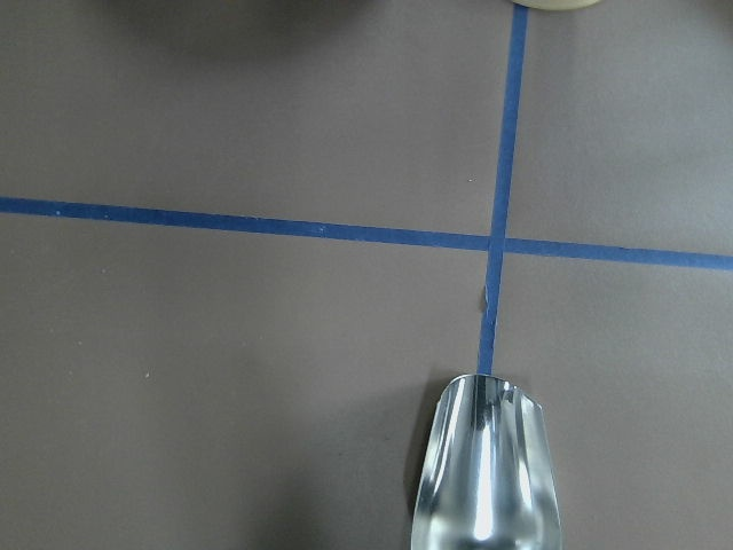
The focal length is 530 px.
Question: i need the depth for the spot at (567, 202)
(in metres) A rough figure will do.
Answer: 0.36 m

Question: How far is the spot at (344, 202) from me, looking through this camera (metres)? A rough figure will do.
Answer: 0.35 m

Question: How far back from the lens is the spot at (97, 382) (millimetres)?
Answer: 349 mm

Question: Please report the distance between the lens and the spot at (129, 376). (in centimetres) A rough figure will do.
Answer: 35 cm

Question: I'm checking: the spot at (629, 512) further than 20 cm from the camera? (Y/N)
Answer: Y

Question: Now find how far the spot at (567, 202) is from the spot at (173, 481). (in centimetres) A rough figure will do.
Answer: 33 cm

